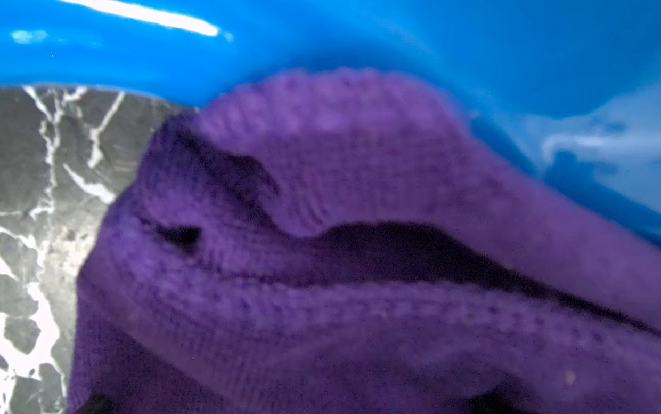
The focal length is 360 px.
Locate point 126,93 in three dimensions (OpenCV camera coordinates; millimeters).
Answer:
(-42, -21, 68)

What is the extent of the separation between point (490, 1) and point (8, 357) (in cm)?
12.8

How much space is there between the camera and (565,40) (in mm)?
67

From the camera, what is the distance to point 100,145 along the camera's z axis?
0.232ft

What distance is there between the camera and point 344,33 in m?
0.06

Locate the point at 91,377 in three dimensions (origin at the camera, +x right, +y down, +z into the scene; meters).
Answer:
(-0.054, 0.036, 0.076)

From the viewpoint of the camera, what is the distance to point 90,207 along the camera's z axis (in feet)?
0.24

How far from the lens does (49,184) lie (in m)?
0.07

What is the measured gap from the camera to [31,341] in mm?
81

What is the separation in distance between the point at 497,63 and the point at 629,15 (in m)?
0.02

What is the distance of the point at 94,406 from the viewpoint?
0.07m

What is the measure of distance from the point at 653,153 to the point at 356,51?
2.38 inches

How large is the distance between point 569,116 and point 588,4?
0.057 ft

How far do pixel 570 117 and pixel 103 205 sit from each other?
0.10 m

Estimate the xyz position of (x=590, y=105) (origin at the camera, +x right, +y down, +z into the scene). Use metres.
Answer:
(0.047, -0.017, 0.071)

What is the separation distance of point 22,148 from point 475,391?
112 millimetres

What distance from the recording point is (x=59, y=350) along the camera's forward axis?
8.2cm

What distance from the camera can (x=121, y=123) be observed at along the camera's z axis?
70mm
